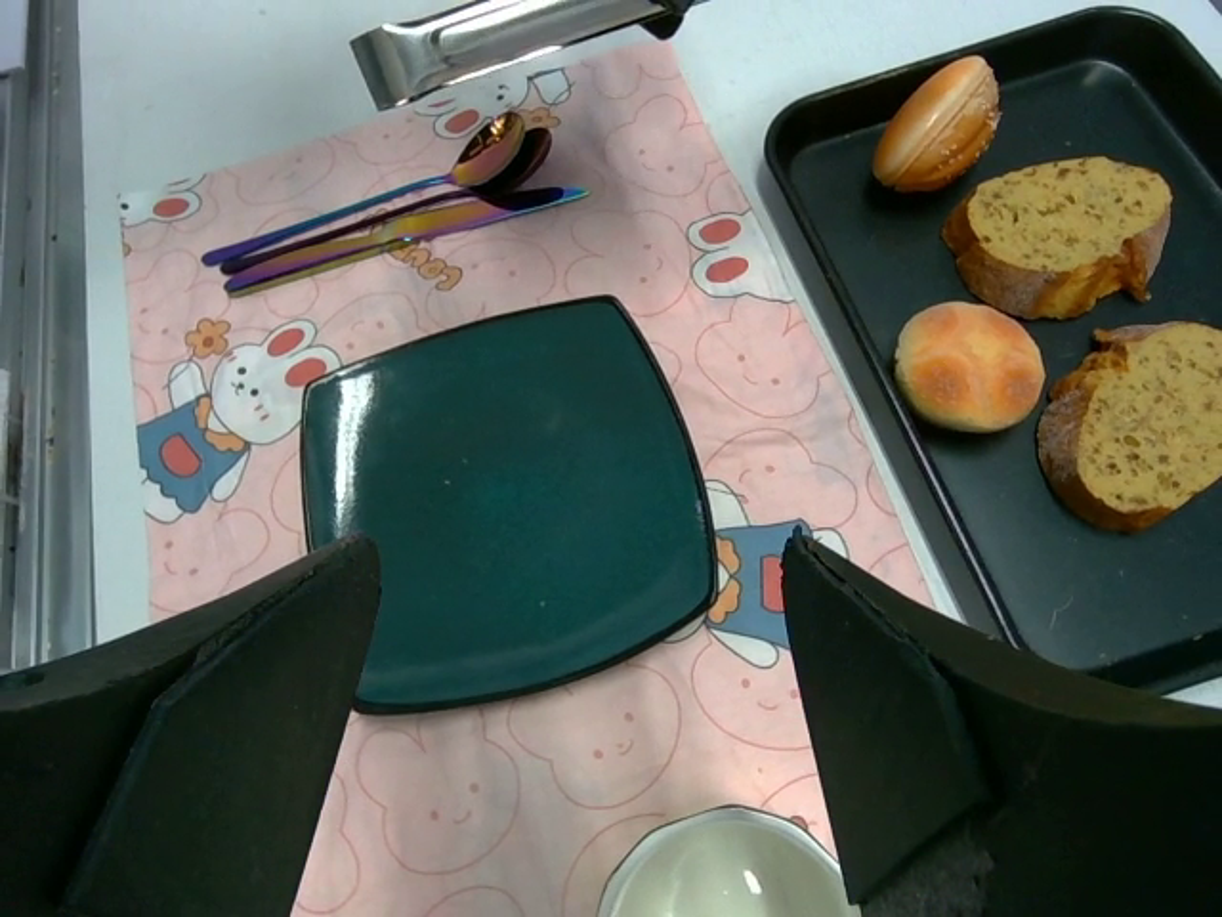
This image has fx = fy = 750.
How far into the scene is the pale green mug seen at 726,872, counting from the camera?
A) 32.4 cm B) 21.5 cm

B)

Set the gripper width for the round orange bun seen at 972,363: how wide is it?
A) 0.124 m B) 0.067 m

B)

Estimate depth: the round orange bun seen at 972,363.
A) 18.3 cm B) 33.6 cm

B)

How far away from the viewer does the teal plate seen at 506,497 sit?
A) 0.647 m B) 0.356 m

B)

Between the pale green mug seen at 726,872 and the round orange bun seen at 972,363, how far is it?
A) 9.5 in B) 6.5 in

A)

